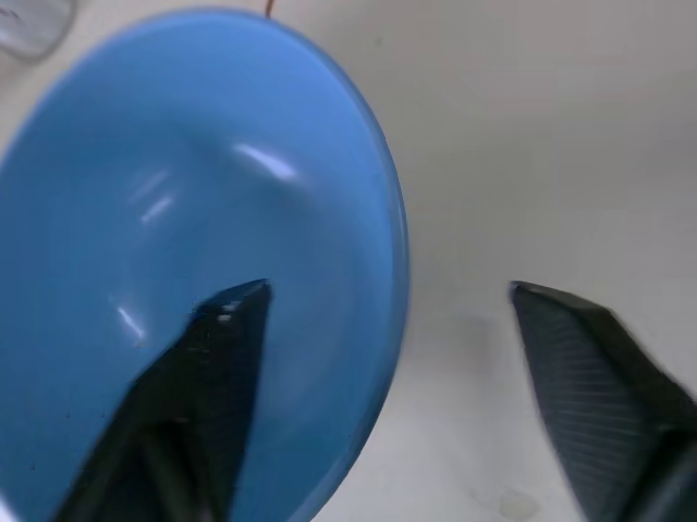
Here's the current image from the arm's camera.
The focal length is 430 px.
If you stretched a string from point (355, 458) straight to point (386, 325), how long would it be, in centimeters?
~2.3 centimeters
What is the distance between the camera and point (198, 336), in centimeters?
~7.0 centimeters
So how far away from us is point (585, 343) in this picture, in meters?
~0.071 meters
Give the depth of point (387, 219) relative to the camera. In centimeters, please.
~7.7 centimeters
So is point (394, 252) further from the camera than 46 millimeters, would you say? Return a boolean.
true
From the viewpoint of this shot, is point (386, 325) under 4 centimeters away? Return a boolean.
false
